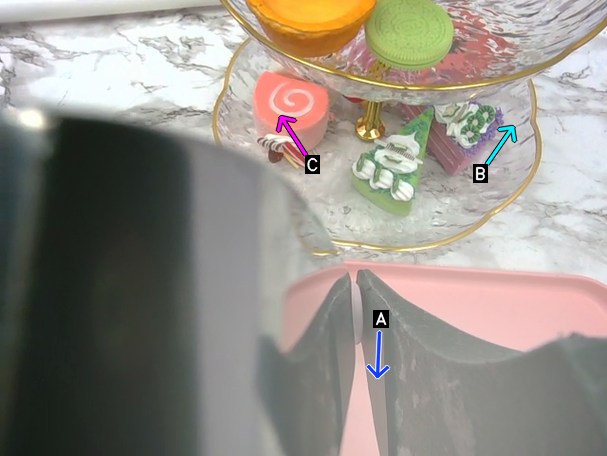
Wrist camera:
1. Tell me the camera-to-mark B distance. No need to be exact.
Roughly 29 centimeters.
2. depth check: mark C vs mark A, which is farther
Mark C.
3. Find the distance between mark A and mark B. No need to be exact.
Roughly 26 centimeters.
